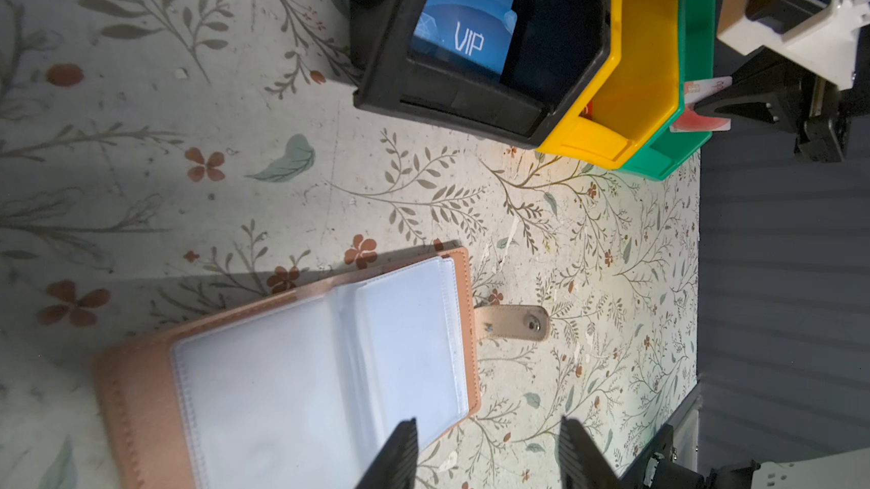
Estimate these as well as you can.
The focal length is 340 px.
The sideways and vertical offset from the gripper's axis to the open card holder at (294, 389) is 3.2 in to the left and 1.2 in down.
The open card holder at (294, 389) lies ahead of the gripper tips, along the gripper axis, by 1.7 in.
